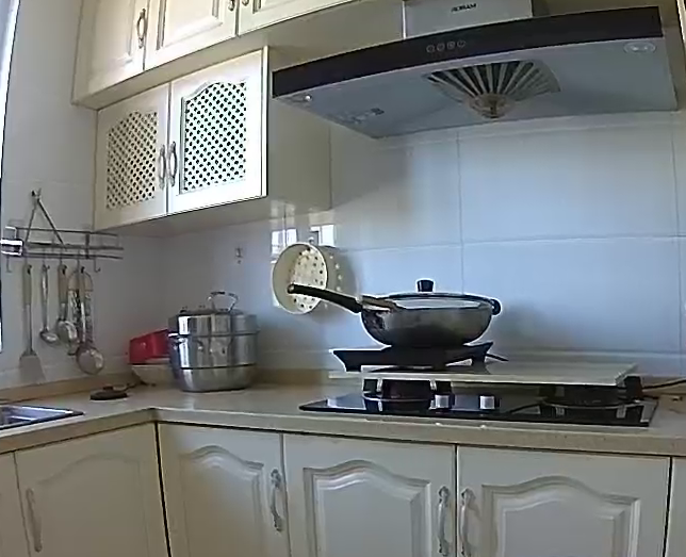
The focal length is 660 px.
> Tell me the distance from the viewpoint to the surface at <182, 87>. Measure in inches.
approx. 79.8 in
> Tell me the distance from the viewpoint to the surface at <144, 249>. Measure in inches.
approx. 93.8 in
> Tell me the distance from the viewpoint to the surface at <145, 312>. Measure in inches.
approx. 92.4 in
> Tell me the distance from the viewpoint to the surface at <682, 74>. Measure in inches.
approx. 54.5 in
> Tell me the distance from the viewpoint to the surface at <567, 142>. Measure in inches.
approx. 67.6 in
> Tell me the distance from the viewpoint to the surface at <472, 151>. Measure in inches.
approx. 73.2 in
